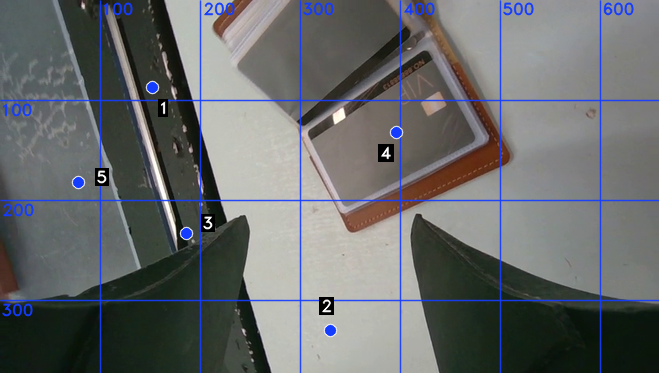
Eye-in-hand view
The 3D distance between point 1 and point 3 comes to 13.0 cm.
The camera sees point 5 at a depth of 36.6 cm.
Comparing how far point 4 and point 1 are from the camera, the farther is point 1.
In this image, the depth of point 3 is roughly 29.9 cm.
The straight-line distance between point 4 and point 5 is 36.1 cm.
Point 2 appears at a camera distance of 24.8 cm.
